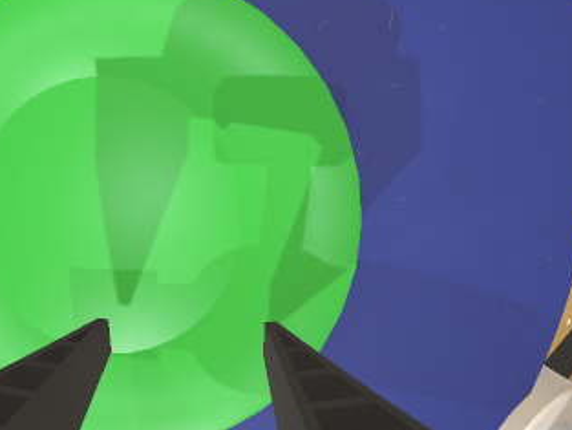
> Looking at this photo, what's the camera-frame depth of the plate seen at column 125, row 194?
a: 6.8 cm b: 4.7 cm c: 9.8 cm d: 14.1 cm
d
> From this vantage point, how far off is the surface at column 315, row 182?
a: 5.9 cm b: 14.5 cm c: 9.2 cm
b
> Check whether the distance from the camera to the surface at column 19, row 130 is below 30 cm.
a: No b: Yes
b
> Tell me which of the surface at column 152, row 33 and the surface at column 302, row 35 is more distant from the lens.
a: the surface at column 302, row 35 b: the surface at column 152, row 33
a
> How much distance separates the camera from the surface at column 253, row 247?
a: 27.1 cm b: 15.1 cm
b
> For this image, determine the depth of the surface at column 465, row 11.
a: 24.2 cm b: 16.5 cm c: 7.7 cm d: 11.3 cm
b
